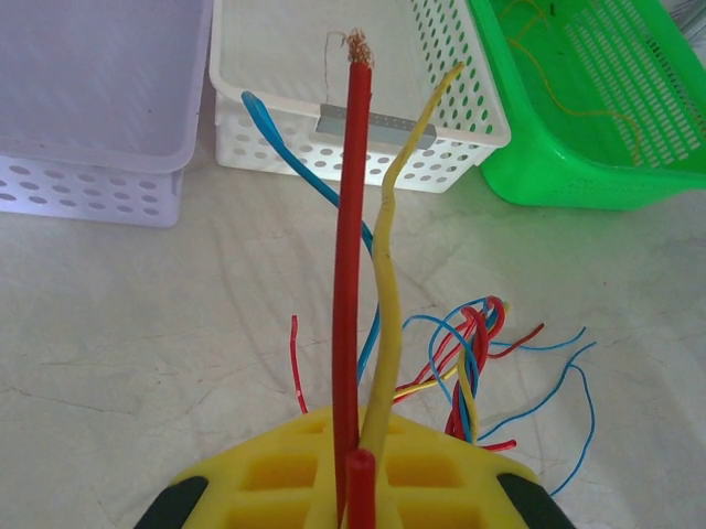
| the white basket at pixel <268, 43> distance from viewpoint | 384 mm. |
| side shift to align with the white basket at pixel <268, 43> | Left: 70 mm. |
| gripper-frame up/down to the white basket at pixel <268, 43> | Up: 83 mm. |
